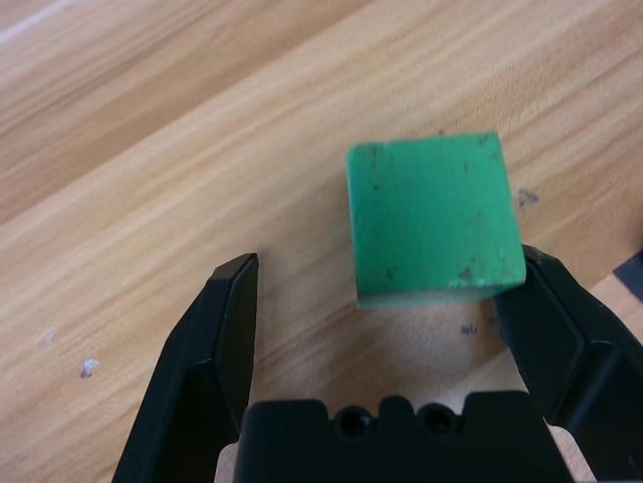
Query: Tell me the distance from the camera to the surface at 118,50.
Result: approx. 17 centimeters
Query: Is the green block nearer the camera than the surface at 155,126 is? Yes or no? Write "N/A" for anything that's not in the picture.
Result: yes
